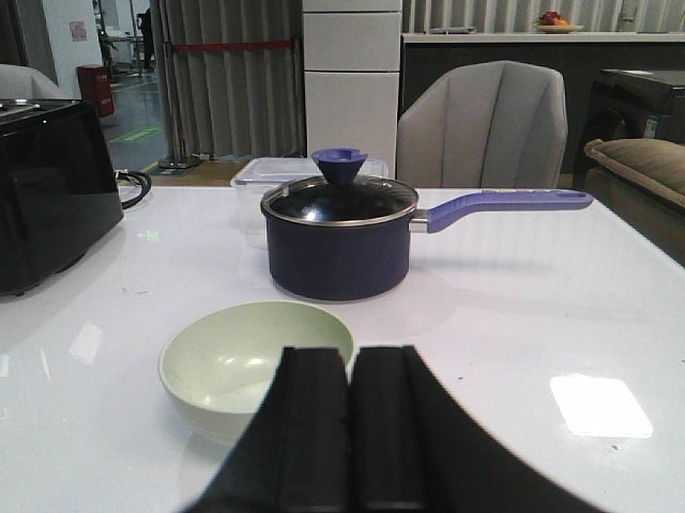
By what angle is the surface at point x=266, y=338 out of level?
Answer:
82 deg
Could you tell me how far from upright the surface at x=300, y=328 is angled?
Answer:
18 deg
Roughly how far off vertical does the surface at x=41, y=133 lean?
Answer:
4 deg
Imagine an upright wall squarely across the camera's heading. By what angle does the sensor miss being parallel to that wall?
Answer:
24 deg
